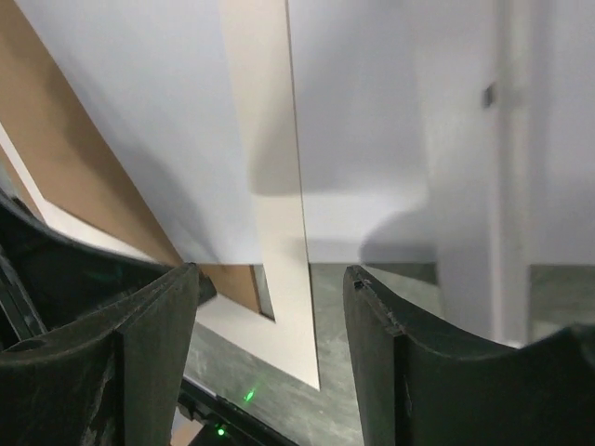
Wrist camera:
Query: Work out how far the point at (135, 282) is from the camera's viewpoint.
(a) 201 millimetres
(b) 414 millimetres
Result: (a)
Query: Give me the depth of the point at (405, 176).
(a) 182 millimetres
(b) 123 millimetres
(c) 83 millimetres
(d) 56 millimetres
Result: (b)
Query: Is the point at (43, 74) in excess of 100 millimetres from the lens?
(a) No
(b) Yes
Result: (b)
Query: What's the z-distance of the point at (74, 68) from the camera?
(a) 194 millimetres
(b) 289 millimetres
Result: (a)
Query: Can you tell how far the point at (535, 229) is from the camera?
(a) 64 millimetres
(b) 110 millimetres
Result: (b)
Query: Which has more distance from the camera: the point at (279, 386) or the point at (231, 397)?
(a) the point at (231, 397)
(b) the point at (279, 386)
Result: (a)
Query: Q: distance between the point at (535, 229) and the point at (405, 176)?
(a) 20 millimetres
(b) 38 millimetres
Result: (b)
